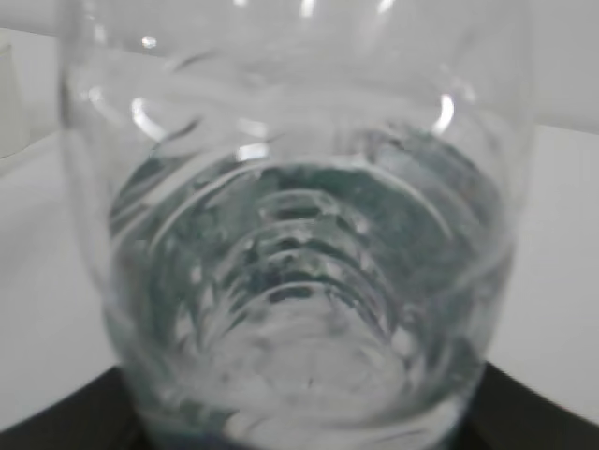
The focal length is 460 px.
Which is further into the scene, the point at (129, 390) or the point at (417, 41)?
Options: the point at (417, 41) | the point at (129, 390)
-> the point at (417, 41)
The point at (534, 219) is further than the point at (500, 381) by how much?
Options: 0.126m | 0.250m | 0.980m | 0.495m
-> 0.250m
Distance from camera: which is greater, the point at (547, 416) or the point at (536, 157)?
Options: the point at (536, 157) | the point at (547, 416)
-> the point at (536, 157)
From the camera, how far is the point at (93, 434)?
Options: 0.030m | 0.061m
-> 0.061m
